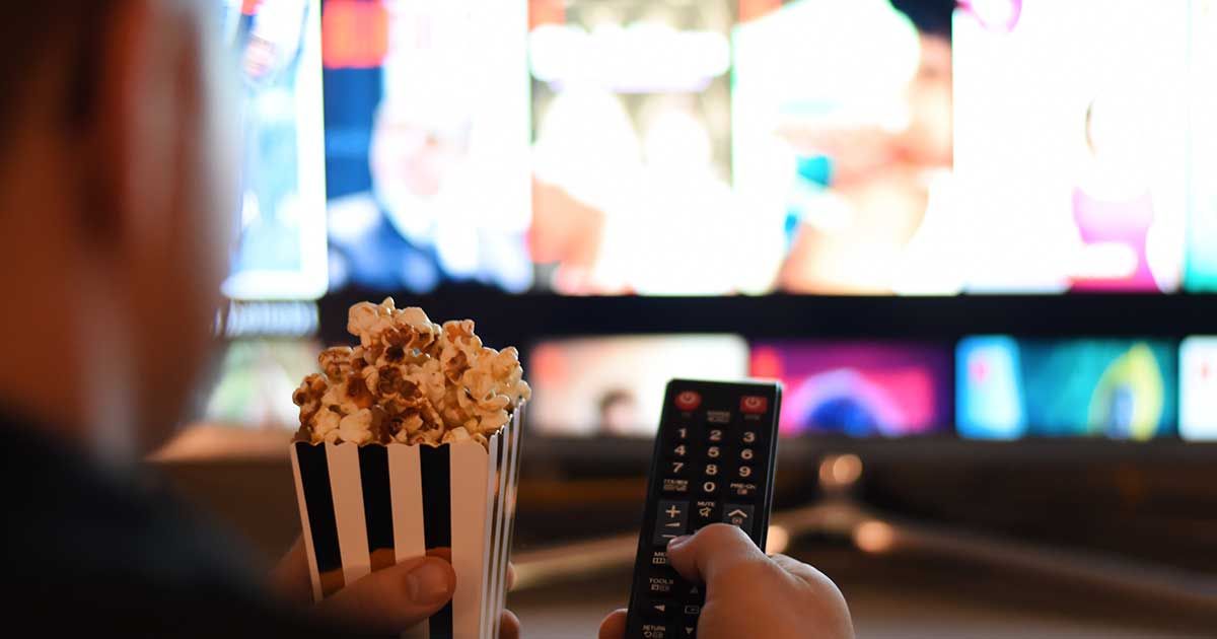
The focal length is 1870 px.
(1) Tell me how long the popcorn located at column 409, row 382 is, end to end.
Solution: My estimate is 9.3 centimetres.
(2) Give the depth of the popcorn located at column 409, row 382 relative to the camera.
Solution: Somewhere near 75.2 centimetres.
